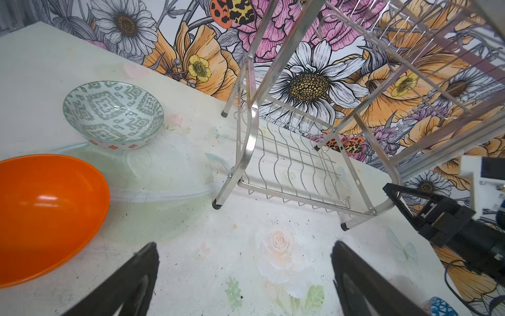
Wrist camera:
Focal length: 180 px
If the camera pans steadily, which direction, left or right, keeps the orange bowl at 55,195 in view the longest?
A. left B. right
A
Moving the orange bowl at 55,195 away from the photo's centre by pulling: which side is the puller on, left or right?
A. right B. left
B
